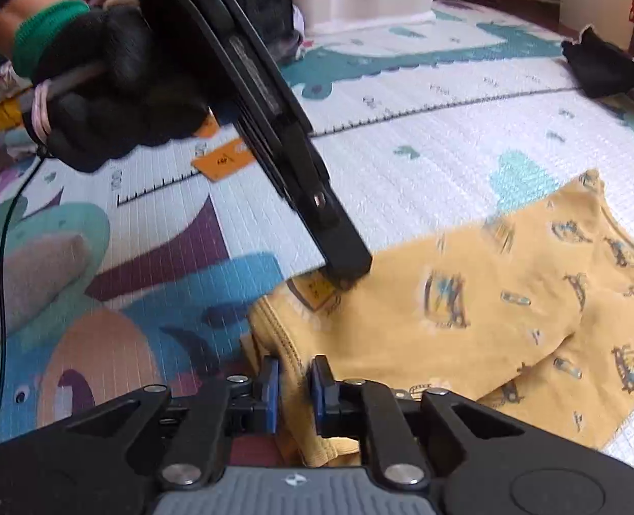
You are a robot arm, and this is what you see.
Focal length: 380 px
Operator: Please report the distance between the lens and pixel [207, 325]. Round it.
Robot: approx. 23 centimeters
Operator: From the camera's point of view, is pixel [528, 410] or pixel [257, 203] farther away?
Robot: pixel [257, 203]
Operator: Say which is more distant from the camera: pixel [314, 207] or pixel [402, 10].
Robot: pixel [402, 10]
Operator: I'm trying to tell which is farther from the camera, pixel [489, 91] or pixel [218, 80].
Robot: pixel [489, 91]
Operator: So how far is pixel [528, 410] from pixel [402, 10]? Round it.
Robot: approx. 83 centimeters
